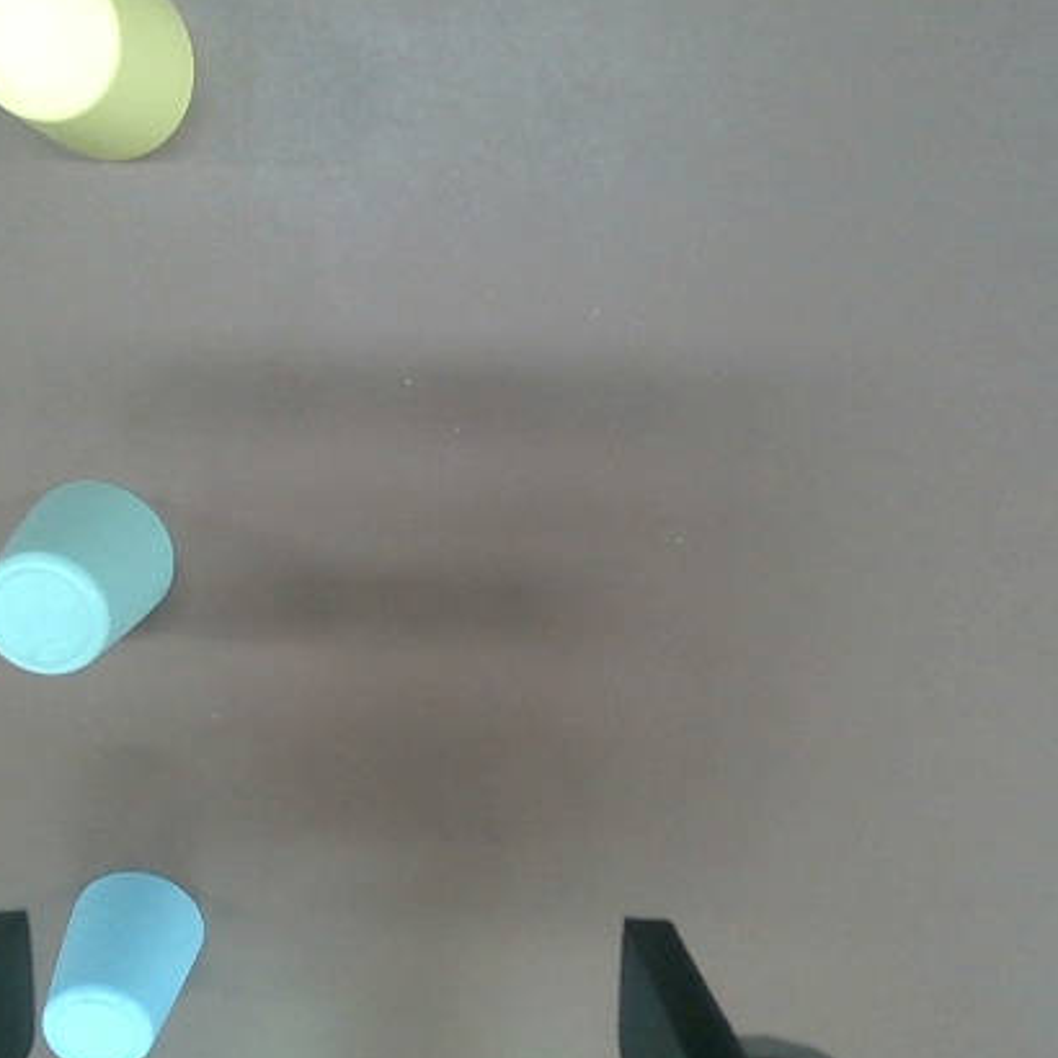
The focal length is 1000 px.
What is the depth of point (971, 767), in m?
0.532
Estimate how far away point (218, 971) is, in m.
0.584
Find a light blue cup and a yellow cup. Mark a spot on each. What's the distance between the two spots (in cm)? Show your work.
Light blue cup: pixel (83, 566), depth ≈ 41.0 cm
Yellow cup: pixel (73, 42), depth ≈ 34.5 cm
Gap across the image ≈ 18.2 cm
Depth gap = 41.0 - 34.5 = 6.5 cm
Total distance = sqrt(gap across the image^2 + depth gap^2) = sqrt(18.2^2 + 6.5^2) = 19.3 cm
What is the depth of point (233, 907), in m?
0.568
